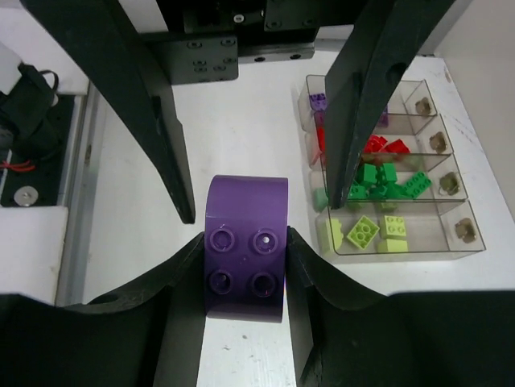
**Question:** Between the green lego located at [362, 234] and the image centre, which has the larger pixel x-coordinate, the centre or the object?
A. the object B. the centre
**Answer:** A. the object

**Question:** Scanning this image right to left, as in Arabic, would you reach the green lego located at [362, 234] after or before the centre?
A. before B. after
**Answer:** A. before

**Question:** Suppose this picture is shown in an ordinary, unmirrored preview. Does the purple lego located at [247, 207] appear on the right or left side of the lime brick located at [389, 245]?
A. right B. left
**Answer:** B. left

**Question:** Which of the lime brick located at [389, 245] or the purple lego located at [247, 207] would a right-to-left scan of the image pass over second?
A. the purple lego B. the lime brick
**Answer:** A. the purple lego

